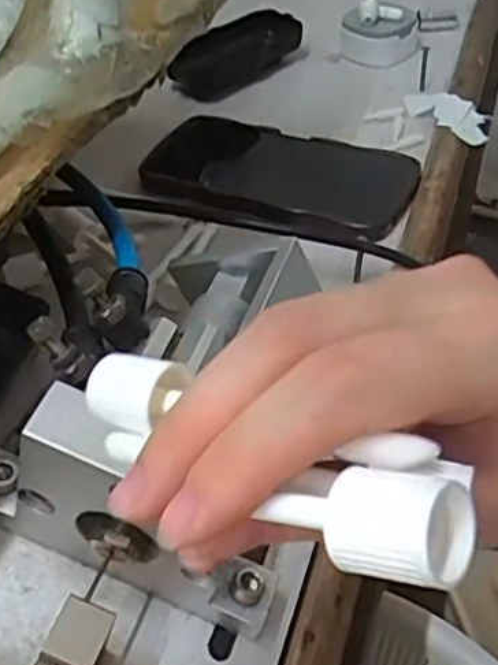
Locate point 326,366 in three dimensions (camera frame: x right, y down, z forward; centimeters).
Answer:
(1.5, 0.6, 14.8)

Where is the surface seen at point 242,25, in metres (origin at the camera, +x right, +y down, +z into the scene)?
(-0.005, -0.245, 0.618)

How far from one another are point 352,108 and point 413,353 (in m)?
0.471

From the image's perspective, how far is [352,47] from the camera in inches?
24.17

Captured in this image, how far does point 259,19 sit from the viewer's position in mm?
624

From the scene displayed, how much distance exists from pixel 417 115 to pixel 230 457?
441 mm

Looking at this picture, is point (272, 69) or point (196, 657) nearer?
point (196, 657)

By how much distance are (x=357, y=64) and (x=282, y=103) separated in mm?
69

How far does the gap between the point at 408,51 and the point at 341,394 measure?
52.6 centimetres

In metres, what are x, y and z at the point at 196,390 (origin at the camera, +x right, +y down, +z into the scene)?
(-0.011, 0.012, 0.160)

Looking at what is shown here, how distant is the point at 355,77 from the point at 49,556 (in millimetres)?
465

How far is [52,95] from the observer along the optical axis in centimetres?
26.6

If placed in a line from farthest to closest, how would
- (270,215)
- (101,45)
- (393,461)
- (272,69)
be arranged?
(272,69) → (270,215) → (101,45) → (393,461)

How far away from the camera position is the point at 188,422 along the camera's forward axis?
16.0 centimetres

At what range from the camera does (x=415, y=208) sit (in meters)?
0.463

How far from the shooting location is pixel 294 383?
0.148 metres

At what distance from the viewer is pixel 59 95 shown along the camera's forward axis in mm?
267

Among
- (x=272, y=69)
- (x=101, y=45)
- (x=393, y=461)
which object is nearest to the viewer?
(x=393, y=461)

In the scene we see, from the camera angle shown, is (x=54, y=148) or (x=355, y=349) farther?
(x=54, y=148)

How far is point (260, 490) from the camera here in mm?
148

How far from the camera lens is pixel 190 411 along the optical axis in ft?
0.524

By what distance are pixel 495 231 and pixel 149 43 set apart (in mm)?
1405
